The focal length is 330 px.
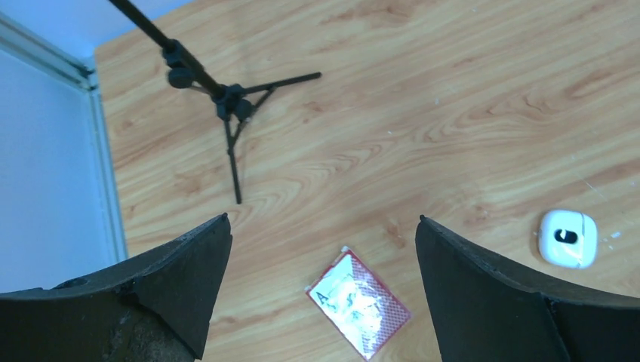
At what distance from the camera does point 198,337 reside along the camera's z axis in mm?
113

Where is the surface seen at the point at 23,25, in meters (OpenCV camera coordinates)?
(-0.409, -0.215, 0.438)

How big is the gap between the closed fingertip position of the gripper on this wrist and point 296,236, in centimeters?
23.3

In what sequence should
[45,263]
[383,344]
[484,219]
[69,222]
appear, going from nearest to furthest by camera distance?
[383,344]
[484,219]
[45,263]
[69,222]

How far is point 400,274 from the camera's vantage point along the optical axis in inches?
13.58

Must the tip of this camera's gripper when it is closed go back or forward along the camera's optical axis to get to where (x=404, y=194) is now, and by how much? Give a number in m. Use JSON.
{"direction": "forward", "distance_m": 0.212}

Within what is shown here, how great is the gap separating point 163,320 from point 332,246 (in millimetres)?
286

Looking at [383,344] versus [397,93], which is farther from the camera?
[397,93]

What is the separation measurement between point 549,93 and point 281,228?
333 mm

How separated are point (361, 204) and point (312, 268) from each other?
0.091m

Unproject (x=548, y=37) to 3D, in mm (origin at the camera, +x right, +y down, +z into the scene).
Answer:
(252, -167, 366)

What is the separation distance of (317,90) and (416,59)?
0.414ft

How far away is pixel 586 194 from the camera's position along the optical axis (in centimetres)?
32.5

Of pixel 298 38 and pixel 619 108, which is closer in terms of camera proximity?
pixel 619 108

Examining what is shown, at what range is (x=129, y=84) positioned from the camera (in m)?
0.473

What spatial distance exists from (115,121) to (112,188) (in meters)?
0.097

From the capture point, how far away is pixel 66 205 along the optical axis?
42.3 centimetres

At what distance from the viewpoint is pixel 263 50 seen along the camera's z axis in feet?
1.440

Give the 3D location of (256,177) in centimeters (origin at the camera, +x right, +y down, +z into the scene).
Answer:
(-8.6, -0.8, 40.2)

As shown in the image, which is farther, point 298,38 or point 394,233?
point 298,38

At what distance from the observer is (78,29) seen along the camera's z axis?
46.9cm

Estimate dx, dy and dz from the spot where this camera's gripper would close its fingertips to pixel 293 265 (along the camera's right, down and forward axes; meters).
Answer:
(-0.036, 0.075, 0.221)

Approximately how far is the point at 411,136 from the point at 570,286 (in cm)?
30.8

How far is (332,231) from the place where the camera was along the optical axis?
369 millimetres

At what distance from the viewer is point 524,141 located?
1.142ft

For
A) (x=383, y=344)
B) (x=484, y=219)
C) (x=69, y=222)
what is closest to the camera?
(x=383, y=344)

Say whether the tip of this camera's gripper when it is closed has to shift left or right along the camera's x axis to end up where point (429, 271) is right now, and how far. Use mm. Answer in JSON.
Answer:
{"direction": "right", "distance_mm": 42}
